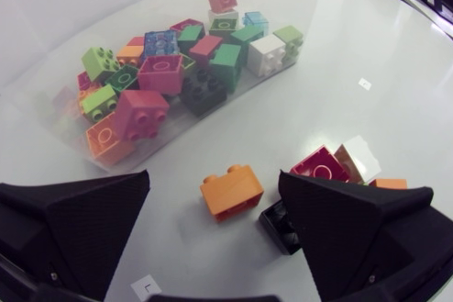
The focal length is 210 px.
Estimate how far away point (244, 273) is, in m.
0.106
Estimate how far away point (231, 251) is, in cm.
11.5
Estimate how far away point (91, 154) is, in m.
0.118
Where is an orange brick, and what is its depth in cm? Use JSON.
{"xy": [231, 192], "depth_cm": 10.9}
